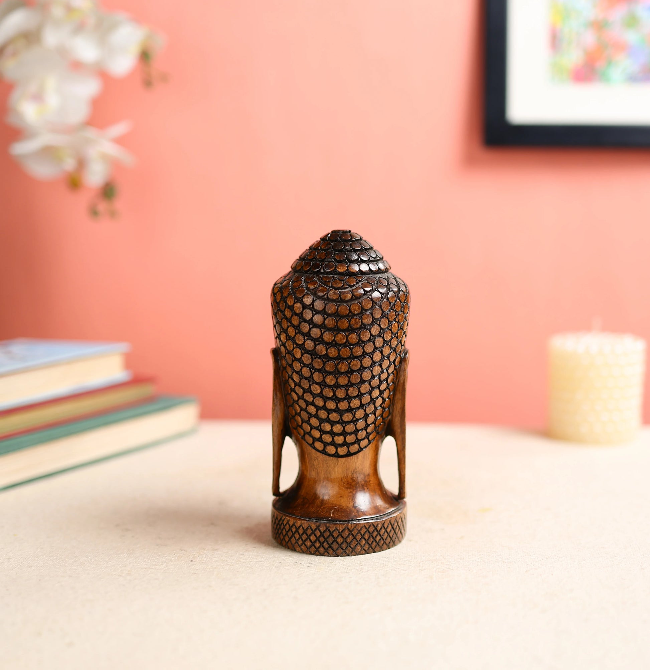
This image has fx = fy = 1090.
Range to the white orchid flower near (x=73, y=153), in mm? 907 millimetres.
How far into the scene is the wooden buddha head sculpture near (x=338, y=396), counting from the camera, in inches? 24 inches.
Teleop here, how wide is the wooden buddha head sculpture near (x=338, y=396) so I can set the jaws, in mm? 72 millimetres.
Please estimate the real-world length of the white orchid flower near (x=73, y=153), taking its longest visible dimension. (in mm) 97 millimetres.
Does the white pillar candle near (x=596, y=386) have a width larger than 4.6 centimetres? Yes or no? Yes.
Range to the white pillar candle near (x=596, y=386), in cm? 82 centimetres.
